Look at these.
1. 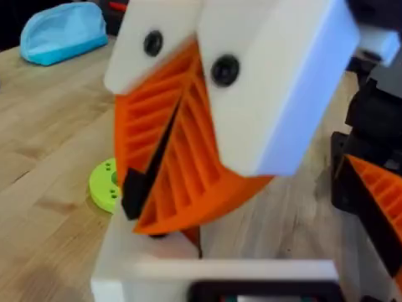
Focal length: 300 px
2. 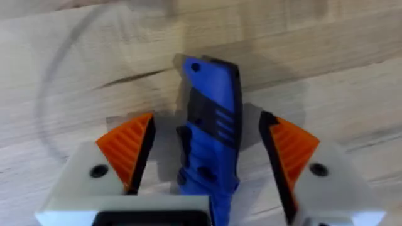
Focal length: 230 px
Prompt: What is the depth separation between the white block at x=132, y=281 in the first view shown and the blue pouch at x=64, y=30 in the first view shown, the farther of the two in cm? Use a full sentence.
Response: Subtracting the depth of the white block at x=132, y=281 in the first view shown from that of the blue pouch at x=64, y=30 in the first view shown gives 54.0 centimetres.

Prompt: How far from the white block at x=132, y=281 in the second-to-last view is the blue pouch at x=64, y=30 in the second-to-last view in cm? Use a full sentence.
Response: Between the blue pouch at x=64, y=30 in the second-to-last view and the white block at x=132, y=281 in the second-to-last view, the distance is 67.4 centimetres.

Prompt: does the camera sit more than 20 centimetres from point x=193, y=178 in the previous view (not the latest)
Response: no

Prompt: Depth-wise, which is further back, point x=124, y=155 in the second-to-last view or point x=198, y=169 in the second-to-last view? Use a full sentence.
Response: Between point x=198, y=169 in the second-to-last view and point x=124, y=155 in the second-to-last view, the one that lies farther from the camera is point x=124, y=155 in the second-to-last view.

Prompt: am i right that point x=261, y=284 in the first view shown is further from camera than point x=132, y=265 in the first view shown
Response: no

